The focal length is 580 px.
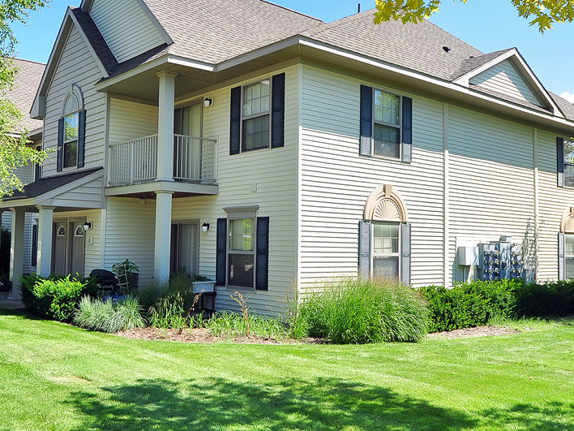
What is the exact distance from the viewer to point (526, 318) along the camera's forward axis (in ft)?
48.7

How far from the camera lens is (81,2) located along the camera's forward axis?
1757 centimetres

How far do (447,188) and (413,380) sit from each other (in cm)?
883

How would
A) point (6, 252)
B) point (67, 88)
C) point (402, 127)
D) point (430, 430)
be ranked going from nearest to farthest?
1. point (430, 430)
2. point (402, 127)
3. point (67, 88)
4. point (6, 252)

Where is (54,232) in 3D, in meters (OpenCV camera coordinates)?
(-7.41, 0.54, 18.51)

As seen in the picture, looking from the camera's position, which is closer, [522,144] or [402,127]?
[402,127]

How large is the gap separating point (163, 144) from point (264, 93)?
8.54 ft

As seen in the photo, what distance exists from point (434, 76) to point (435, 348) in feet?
23.1

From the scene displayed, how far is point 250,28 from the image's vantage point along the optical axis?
52.0ft

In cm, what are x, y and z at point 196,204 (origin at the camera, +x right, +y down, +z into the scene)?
(-231, -30, 1482)

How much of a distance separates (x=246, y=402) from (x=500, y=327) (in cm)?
869

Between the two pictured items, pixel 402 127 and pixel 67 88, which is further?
pixel 67 88

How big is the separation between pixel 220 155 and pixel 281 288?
12.5ft

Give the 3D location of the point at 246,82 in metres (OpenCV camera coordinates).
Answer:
(-0.96, -3.12, 13.53)

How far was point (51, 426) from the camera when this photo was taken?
553cm

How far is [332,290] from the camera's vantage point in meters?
11.3

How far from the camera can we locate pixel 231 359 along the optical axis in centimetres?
867

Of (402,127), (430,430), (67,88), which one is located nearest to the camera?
(430,430)

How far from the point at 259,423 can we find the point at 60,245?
14.2 m

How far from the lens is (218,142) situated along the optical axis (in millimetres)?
14321

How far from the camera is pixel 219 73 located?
44.1 feet

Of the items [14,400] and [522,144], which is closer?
[14,400]

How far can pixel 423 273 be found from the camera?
48.7 ft
